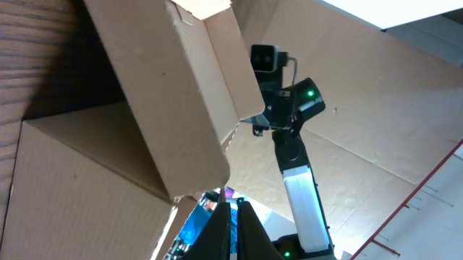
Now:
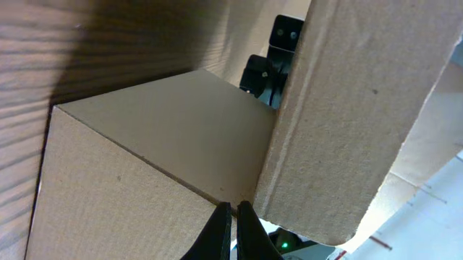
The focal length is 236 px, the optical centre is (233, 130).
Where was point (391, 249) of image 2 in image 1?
[399, 255]
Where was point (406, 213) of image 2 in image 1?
[411, 218]
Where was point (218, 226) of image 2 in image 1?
on the gripper
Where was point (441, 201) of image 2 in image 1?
[447, 205]
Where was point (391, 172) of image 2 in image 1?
[386, 170]
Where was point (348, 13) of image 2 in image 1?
out of view
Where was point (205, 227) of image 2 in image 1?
on the gripper
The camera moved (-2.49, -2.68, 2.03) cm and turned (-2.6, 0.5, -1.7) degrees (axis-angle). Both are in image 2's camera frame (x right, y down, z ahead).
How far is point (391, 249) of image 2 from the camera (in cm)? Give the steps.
Match in image 1: (399, 255)
Lens distortion: small
Corrected for the turn = (399, 255) rotated by (2.6, -0.5, 1.7) degrees = (389, 246)
Shift in y = 246 - 249 = -3 px, too small to triangulate
Depth by eye ≈ 297.2 cm
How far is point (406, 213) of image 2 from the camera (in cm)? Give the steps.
Match in image 1: (411, 218)
Lens distortion: small
Corrected for the turn = (411, 218) rotated by (2.6, -0.5, 1.7) degrees = (403, 211)
Shift in x = 403 - 406 = -3 px, too small to triangulate
Depth by eye ≈ 303.2 cm
